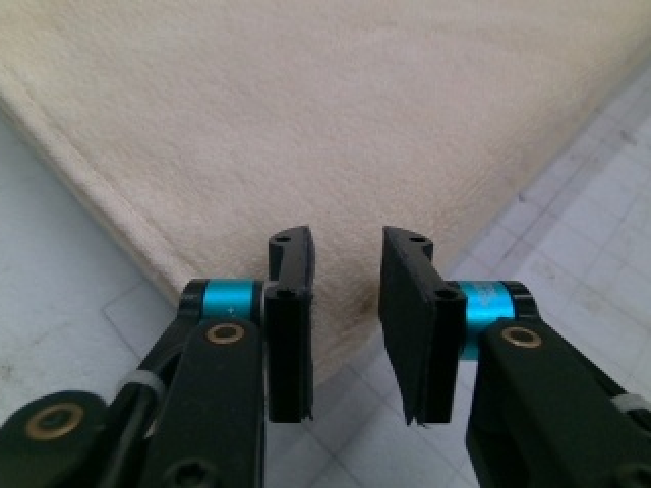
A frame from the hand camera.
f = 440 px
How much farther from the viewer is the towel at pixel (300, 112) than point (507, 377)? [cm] Approx. 8.2 centimetres.
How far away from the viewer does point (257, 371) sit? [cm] Approx. 6.1 centimetres.
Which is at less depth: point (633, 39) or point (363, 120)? Point (363, 120).
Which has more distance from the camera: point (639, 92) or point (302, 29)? Point (639, 92).
